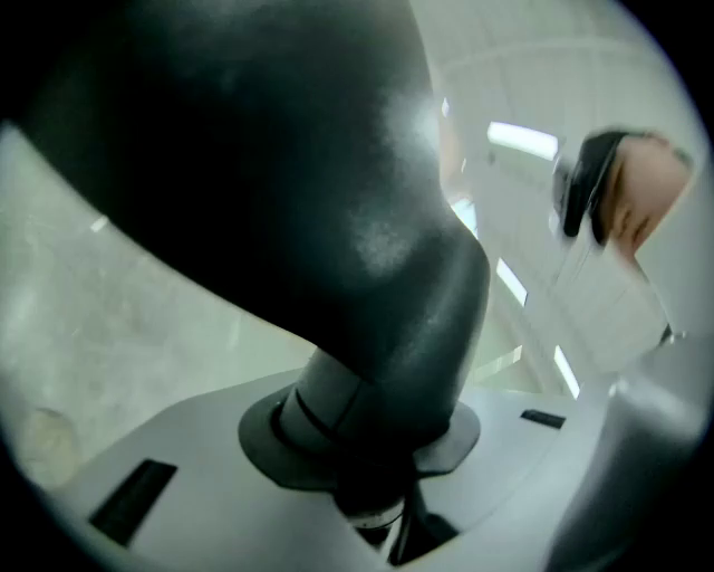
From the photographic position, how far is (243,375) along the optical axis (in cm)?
39.0

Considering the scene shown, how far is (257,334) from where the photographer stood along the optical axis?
1.625 feet

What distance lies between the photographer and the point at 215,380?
31.7 cm

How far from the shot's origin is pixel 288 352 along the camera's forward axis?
1.902 ft

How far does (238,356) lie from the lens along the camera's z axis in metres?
0.404

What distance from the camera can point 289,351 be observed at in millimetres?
587

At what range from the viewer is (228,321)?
422mm

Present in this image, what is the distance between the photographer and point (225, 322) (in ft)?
1.361
